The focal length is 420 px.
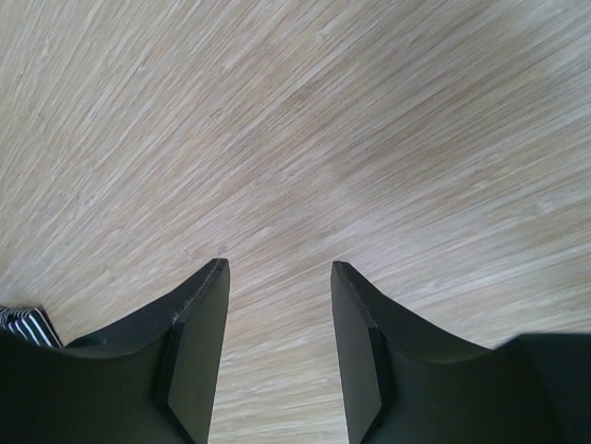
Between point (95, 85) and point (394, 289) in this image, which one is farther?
point (95, 85)

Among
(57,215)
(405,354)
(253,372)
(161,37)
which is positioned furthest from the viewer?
(57,215)

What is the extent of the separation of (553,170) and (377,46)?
0.090 metres

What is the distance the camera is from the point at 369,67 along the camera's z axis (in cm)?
18.9

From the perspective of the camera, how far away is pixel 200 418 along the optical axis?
0.102 m

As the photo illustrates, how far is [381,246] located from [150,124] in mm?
168

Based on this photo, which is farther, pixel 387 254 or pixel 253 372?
pixel 253 372

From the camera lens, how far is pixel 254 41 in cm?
21.2

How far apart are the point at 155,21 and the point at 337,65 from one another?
0.118 metres

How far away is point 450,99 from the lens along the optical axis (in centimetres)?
17.8

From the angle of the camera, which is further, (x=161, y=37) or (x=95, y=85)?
(x=95, y=85)

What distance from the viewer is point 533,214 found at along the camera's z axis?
17.9 centimetres

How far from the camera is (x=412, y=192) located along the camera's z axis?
201 millimetres

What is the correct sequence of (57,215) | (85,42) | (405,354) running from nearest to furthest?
1. (405,354)
2. (85,42)
3. (57,215)

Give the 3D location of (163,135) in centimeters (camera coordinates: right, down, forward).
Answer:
(-8.6, -5.7, 26.8)

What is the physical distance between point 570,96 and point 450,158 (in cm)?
4.9

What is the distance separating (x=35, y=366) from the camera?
4.0cm

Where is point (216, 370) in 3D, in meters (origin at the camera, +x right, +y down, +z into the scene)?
(-0.023, 0.043, 0.121)

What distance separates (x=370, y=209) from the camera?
0.216 m

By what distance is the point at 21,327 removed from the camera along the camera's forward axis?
17.91 inches

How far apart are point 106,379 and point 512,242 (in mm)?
183

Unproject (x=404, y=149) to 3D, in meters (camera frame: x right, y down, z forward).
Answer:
(0.051, -0.034, 0.196)

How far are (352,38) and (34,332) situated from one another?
18.30 inches
